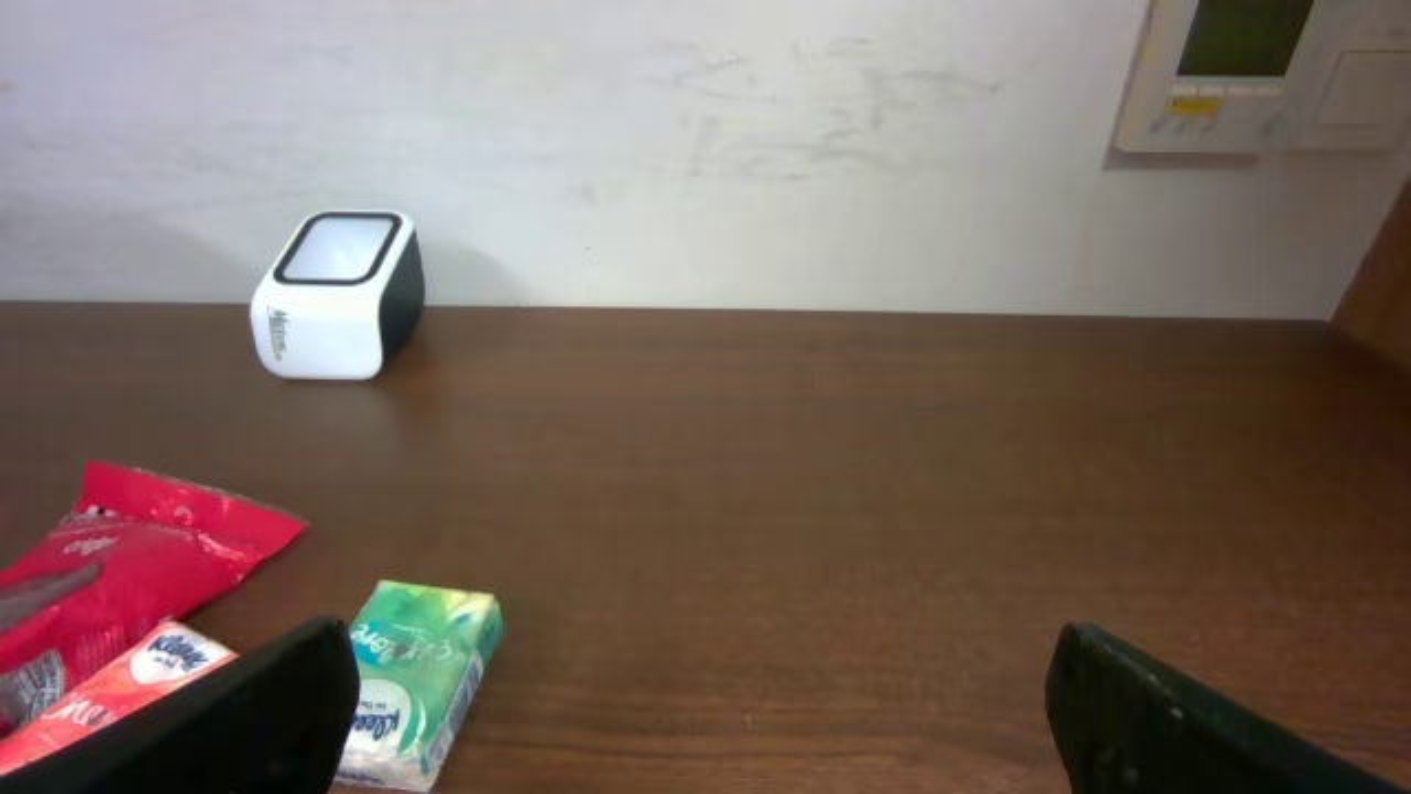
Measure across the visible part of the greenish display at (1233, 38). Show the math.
True size ~ 8.2 cm
Edge pixels: (1189, 38), (1299, 38)
Apparent size = 1299 - 1189 = 110 px
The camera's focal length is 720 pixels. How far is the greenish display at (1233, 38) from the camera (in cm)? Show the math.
Depth = focal length * true size / apparent size = 720 * 8.2 / 110 = 53.7 cm
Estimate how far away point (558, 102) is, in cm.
55.2
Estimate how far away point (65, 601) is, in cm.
28.2
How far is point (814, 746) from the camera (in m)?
0.27
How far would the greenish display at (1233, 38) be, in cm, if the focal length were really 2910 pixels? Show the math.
Depth = focal length * true size / apparent size = 2910 * 8.2 / 110 = 216.9 cm
